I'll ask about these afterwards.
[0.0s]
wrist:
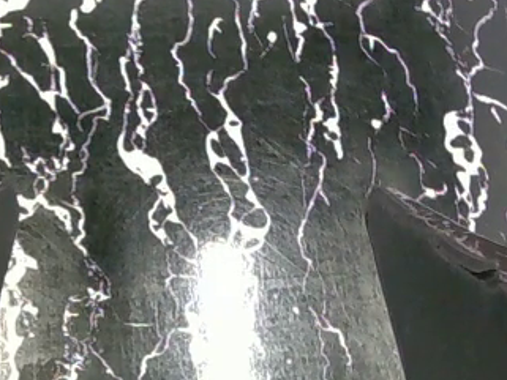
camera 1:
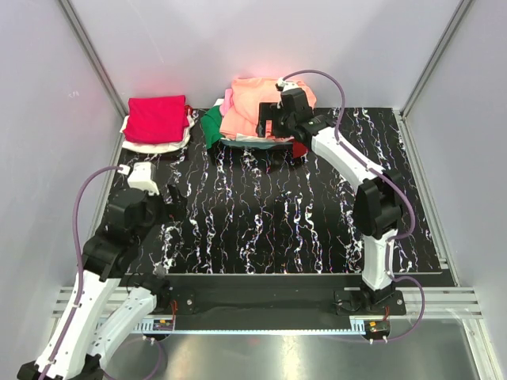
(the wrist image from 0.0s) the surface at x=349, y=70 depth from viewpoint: 42 centimeters.
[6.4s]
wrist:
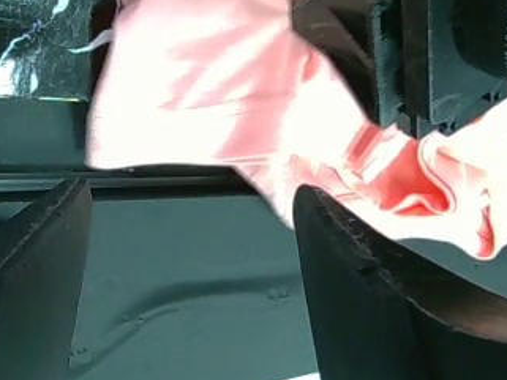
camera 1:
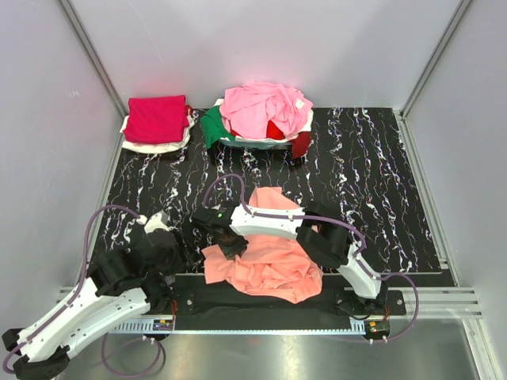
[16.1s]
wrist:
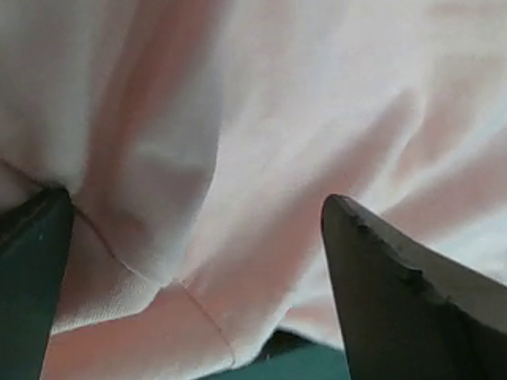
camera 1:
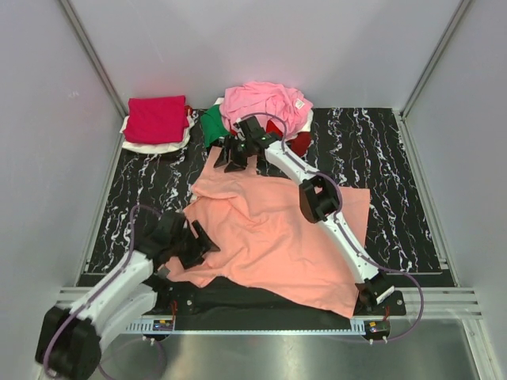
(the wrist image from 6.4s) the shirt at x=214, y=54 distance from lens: 25 centimeters.
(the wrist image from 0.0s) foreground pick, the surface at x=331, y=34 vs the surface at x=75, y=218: The surface at x=75, y=218.
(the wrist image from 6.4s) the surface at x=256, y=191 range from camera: 31 centimeters.
